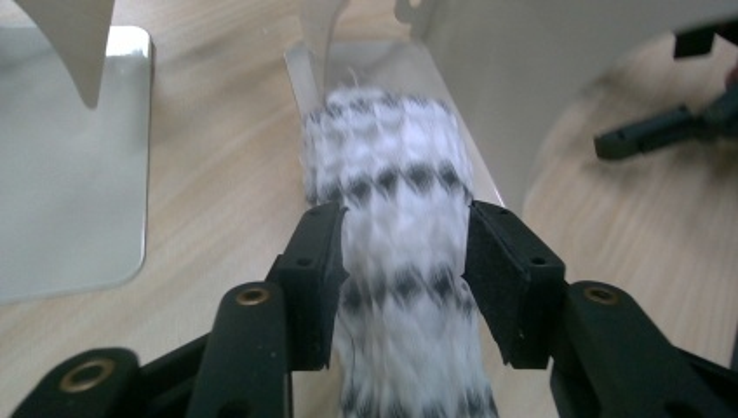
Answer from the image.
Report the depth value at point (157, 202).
15.3 centimeters
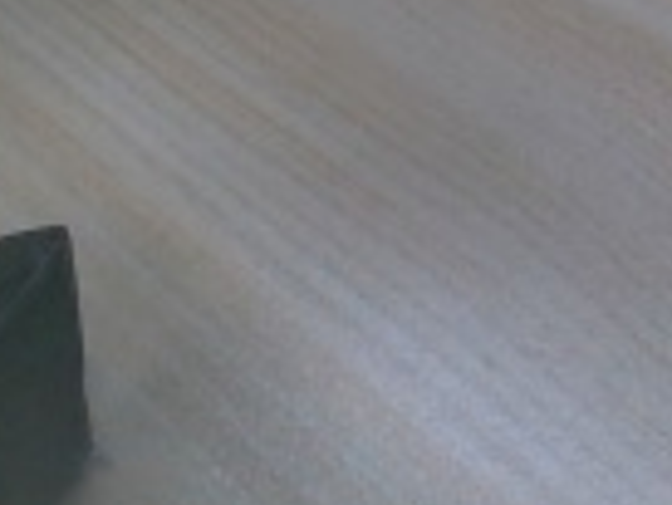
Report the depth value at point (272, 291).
11.7 centimeters
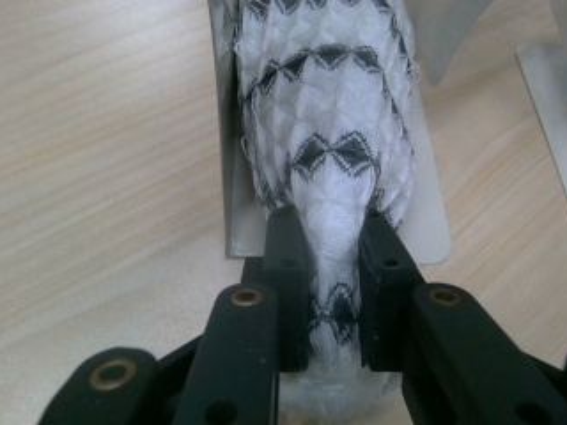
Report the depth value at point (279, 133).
9.4 centimeters
